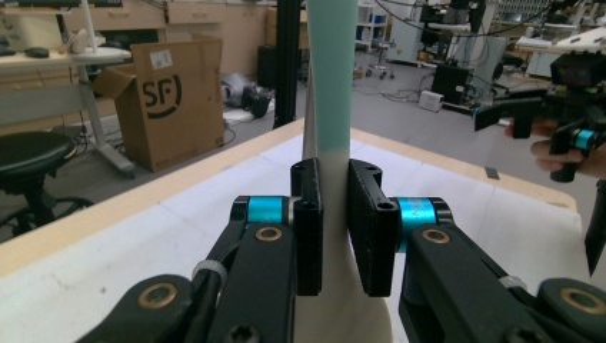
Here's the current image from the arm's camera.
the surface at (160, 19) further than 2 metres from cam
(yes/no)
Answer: yes
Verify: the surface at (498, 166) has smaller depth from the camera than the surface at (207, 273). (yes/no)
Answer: no
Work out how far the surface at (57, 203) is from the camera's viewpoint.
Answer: 1.28 metres
